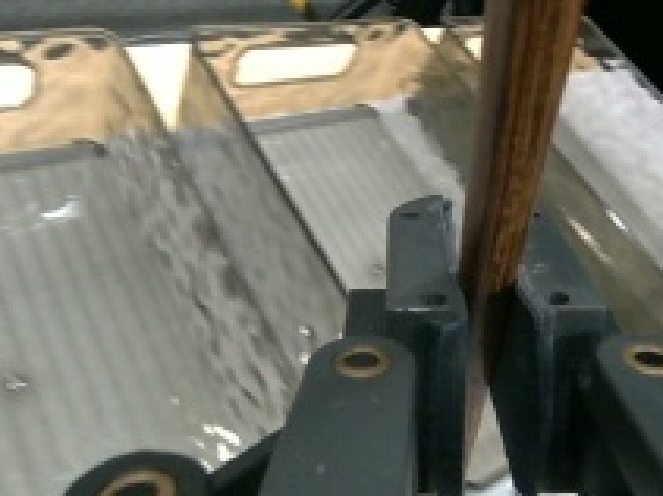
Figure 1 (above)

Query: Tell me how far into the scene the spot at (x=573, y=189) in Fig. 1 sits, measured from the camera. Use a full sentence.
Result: The spot at (x=573, y=189) in Fig. 1 lies at roughly 38.0 centimeters from the camera.
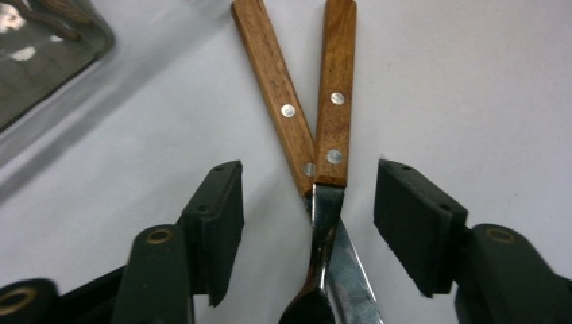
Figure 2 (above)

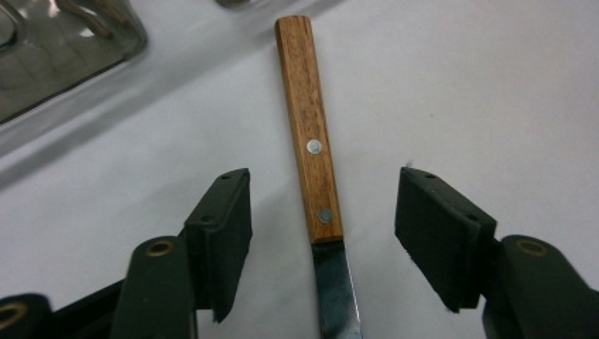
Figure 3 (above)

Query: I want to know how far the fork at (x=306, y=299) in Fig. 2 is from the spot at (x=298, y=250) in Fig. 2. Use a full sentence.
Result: Taking depth into account, the fork at (x=306, y=299) in Fig. 2 and the spot at (x=298, y=250) in Fig. 2 are 2.0 centimeters apart.
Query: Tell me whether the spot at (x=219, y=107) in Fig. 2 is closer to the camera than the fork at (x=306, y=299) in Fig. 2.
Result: No.
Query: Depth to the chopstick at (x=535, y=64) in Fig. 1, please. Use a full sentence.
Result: The camera sees the chopstick at (x=535, y=64) in Fig. 1 at a depth of 5.9 centimeters.
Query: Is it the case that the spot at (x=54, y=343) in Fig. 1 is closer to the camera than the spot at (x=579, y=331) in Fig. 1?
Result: No.
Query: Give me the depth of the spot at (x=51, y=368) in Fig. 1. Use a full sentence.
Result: The spot at (x=51, y=368) in Fig. 1 lies at roughly 30.7 centimeters from the camera.
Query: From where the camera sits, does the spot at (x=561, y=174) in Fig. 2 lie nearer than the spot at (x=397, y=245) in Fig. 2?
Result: No.
